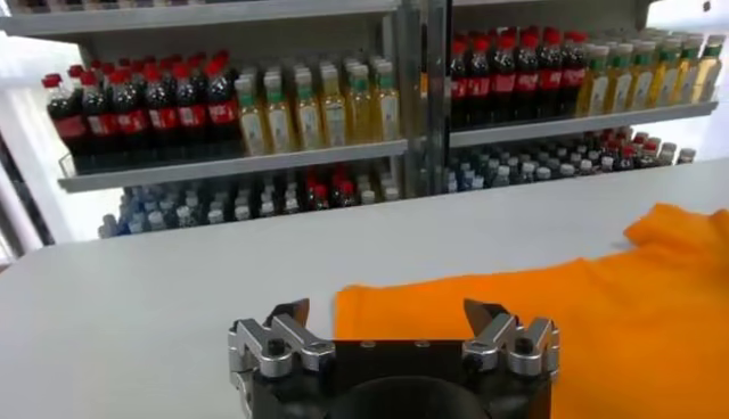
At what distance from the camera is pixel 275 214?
1.06 meters

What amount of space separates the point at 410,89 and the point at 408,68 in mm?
48

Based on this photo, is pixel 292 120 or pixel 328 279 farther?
pixel 292 120

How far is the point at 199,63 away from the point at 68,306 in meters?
0.79

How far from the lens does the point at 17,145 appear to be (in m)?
1.46

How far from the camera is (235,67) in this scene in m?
1.17

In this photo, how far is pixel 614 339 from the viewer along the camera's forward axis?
0.29 meters

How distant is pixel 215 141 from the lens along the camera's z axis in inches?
38.24

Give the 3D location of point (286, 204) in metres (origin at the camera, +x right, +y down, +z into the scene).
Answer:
(-0.222, -0.032, 1.069)

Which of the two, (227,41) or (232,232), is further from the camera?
(227,41)

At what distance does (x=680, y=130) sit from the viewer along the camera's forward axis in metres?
1.76

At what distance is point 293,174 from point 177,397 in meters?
1.00

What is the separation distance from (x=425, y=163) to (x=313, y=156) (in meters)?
0.29

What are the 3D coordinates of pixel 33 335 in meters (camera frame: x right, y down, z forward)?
(-0.295, 0.107, 0.332)

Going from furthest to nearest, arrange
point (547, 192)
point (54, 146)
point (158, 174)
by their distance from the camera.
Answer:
point (54, 146) > point (158, 174) > point (547, 192)

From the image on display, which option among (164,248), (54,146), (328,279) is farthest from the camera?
(54,146)

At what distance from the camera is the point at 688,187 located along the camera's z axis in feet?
1.67

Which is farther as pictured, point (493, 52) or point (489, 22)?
point (489, 22)

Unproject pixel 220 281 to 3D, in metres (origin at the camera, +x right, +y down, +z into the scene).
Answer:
(-0.148, 0.068, 0.386)

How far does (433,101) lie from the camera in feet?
2.94

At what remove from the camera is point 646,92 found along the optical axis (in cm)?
110.1

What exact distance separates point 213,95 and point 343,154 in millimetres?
351

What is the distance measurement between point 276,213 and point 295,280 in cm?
71.3
